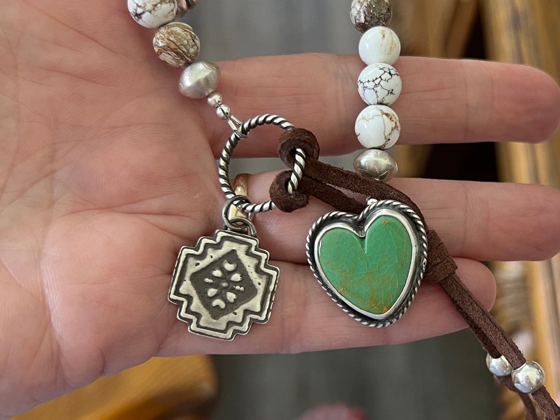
**Question:** Please verify whether the lens is less than 40 centimetres from the green turquoise stone at 368,263. True or false?
**Answer:** true

**Question:** How much distance lies between the green turquoise stone at 368,263 and the silver hoop ring at 228,156, point to point?
**Answer:** That's roughly 3.3 centimetres.

**Question:** How far does the silver hoop ring at 228,156 lie from the point of view of this shot?
**Answer:** That's 20.7 centimetres.

**Question:** Guess how far the spot at 266,136 is from the lens.
**Answer:** 21.8 centimetres, roughly.

**Question:** depth from camera for the spot at 270,88
**Answer:** Looks like 21.9 centimetres.

**Question:** What depth does the camera see the spot at 172,135 at?
**Answer:** Somewhere near 20.9 centimetres.

**Question:** Range to the spot at 140,112?
**Answer:** The camera is 20.9 centimetres from the spot at 140,112.

